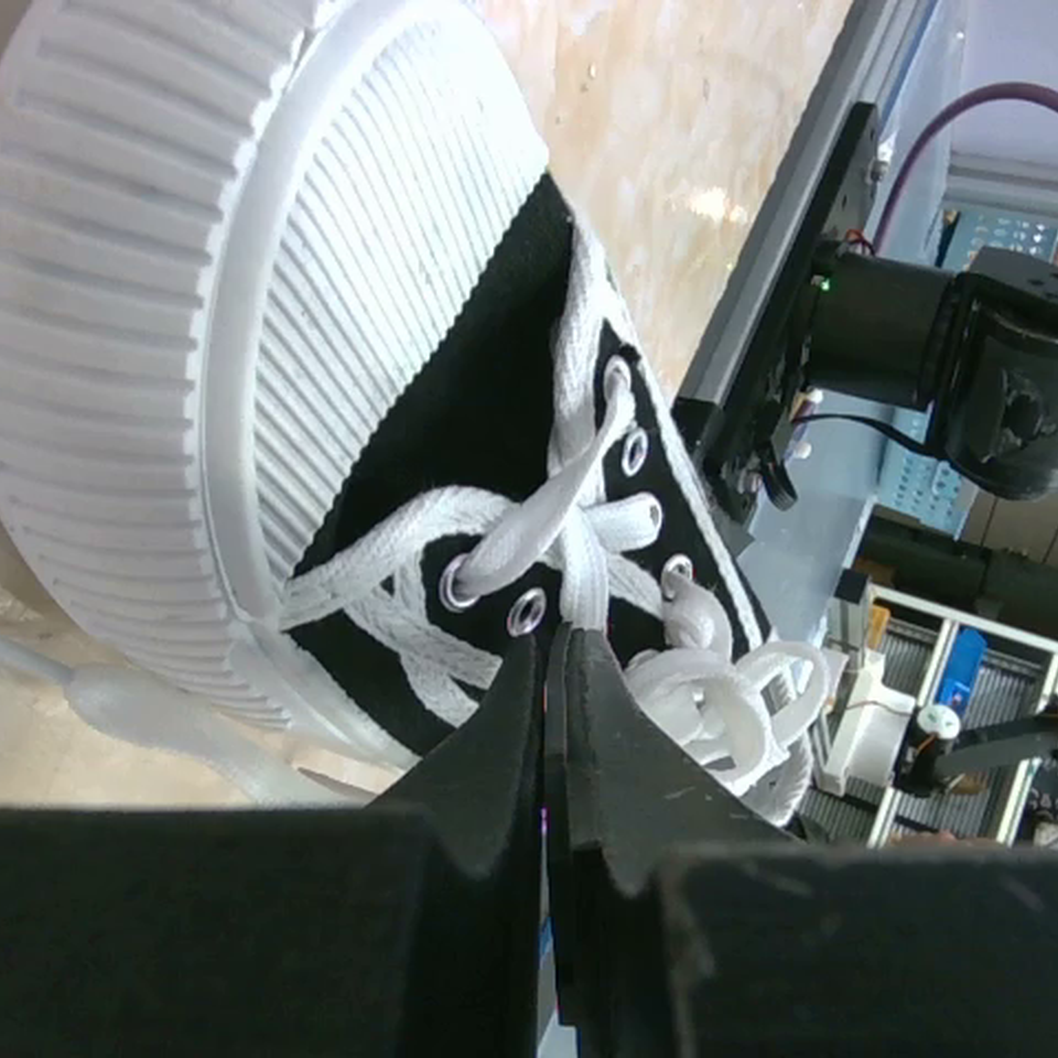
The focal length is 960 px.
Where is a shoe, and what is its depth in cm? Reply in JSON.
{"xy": [322, 430], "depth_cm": 11.1}
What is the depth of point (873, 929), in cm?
3.1
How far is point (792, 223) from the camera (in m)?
0.403
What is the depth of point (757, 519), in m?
0.501
